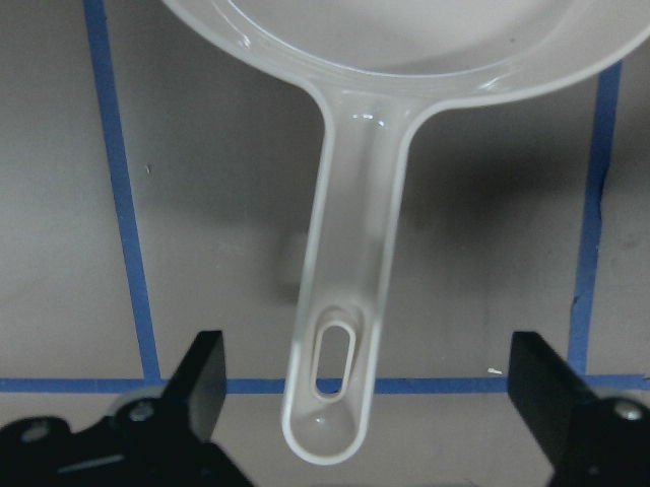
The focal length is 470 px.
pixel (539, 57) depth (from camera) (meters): 0.22
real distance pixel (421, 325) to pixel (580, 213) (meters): 0.10
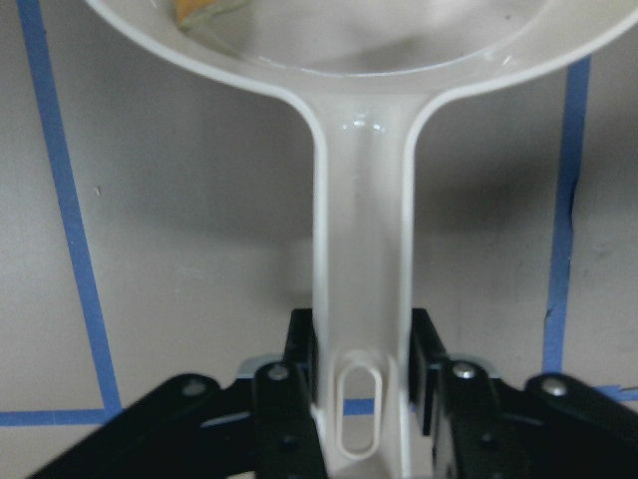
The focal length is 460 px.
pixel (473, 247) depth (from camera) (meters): 0.23
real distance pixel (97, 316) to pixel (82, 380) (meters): 0.04
